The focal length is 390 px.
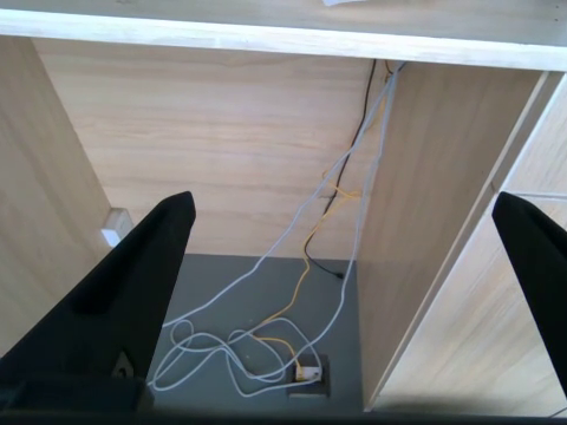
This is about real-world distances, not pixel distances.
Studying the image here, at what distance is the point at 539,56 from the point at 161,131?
2.896 ft

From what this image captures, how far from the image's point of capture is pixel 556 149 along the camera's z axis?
0.312 m

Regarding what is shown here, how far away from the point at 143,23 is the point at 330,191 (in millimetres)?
844

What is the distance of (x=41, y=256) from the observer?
3.051 feet

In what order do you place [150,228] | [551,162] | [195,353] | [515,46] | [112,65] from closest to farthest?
1. [150,228]
2. [515,46]
3. [551,162]
4. [112,65]
5. [195,353]

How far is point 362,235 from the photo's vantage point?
1.163 m

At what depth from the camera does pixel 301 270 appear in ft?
4.220

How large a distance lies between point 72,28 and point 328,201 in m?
0.880

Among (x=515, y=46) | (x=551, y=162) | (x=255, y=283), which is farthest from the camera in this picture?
(x=255, y=283)

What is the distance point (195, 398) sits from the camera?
106.8 cm

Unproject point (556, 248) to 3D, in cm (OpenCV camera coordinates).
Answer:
(6.8, 0.9, 9.3)

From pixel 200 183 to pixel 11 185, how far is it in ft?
1.365

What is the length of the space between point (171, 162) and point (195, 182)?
3.32 inches

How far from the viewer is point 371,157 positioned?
974 mm

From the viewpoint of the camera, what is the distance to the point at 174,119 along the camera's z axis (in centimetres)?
97.0

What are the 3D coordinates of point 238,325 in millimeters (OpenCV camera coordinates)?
(-131, 333, 1185)

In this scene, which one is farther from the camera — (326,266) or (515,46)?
(326,266)

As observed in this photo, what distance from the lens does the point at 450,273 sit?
0.479 metres

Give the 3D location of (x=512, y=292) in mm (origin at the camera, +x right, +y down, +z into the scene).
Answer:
(296, 103, 489)

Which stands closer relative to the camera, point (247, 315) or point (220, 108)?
point (220, 108)

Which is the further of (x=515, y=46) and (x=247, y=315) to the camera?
(x=247, y=315)

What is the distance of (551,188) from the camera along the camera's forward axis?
1.131 ft

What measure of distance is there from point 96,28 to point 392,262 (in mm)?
661
